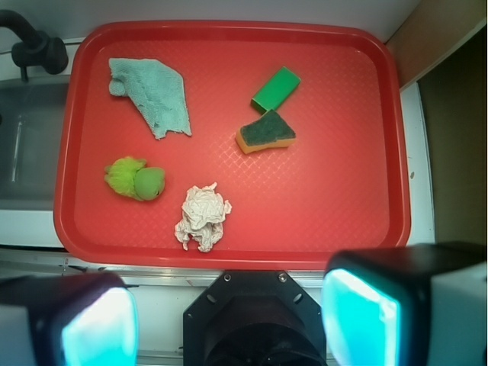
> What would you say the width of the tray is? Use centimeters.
39.7
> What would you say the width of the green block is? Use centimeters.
2.8
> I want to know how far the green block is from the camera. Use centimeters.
28.6
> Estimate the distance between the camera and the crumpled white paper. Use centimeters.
25.2
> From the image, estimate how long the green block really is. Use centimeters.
6.0
